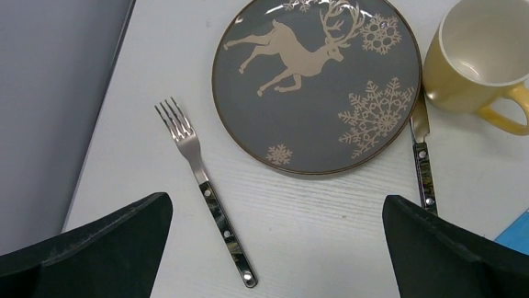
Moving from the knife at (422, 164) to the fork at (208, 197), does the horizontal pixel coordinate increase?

No

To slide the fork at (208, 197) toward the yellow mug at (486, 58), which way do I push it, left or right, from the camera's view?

Right

